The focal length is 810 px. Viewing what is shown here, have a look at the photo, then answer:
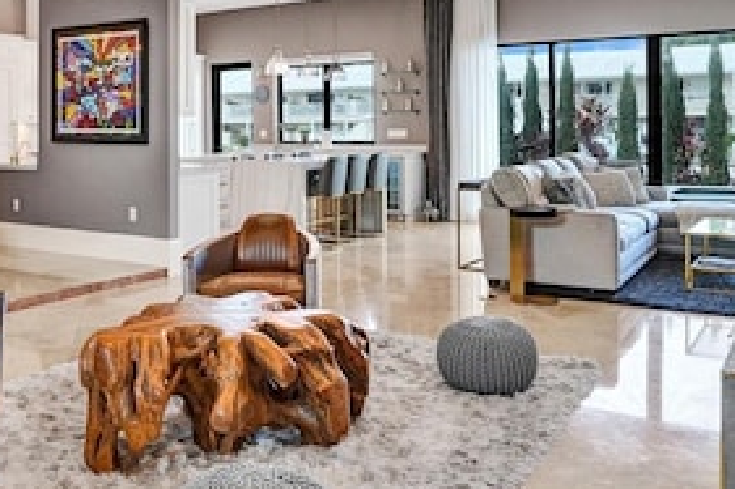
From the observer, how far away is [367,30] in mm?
11307

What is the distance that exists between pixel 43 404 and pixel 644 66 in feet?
27.4

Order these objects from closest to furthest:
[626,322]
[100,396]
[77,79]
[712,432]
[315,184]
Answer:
[100,396] < [712,432] < [626,322] < [77,79] < [315,184]

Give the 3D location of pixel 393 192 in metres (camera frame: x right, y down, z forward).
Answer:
(0.31, -0.73, 10.93)

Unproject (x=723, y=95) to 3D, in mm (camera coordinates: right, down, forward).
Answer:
(3925, -1721, 9545)

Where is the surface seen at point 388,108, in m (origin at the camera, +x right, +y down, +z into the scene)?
(0.26, -1.92, 11.34)

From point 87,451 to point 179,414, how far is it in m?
0.62

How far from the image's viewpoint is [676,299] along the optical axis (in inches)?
237

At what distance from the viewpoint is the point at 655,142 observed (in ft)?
32.5

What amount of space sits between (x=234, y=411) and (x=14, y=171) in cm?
601

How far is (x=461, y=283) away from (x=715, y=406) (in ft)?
9.31

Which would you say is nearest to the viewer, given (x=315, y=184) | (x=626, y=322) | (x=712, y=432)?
(x=712, y=432)

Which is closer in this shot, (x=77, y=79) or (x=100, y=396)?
(x=100, y=396)

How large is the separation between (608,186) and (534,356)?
4.49m

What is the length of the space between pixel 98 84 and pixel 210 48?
5.66 m

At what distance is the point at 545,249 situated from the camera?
6.24 meters

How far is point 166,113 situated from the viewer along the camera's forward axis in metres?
6.85

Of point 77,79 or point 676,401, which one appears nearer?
point 676,401

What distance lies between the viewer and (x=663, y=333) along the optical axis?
17.0ft

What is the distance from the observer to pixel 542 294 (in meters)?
6.25

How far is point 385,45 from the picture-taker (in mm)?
11223

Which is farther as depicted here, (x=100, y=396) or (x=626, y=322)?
(x=626, y=322)

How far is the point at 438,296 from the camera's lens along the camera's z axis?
20.2ft
